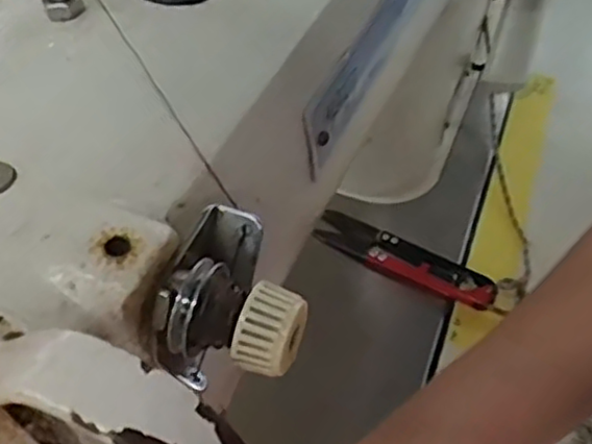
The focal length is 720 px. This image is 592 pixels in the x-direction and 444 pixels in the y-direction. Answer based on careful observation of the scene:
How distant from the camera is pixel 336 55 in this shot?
0.178 m

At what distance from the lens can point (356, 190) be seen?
43.2cm

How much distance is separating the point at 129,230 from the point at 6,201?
0.022m

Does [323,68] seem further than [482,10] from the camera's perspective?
No

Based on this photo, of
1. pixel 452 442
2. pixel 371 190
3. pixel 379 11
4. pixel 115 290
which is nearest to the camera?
pixel 115 290

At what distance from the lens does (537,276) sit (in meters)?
0.389

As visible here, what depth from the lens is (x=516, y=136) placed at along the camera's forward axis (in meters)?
0.502

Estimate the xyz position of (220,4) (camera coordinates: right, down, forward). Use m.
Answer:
(-0.017, -0.048, 0.160)

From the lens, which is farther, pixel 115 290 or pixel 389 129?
pixel 389 129

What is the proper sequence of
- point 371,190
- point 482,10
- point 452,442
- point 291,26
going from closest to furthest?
point 291,26 → point 452,442 → point 371,190 → point 482,10

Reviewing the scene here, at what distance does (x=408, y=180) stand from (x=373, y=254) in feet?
0.240

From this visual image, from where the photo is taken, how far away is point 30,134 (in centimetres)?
12.9

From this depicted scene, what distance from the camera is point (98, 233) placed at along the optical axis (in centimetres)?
11.7

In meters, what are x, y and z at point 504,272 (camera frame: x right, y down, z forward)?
(0.122, 0.030, 0.426)

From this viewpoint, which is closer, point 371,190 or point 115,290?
point 115,290

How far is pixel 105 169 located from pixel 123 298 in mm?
26

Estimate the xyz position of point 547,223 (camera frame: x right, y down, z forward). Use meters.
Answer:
(0.143, 0.001, 0.414)

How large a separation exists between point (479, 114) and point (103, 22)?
357 mm

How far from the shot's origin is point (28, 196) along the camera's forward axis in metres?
0.121

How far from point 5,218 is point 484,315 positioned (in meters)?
0.299

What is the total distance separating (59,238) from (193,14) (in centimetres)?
6.5

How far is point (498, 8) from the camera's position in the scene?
49.4cm

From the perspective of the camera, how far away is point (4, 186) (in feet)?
0.398
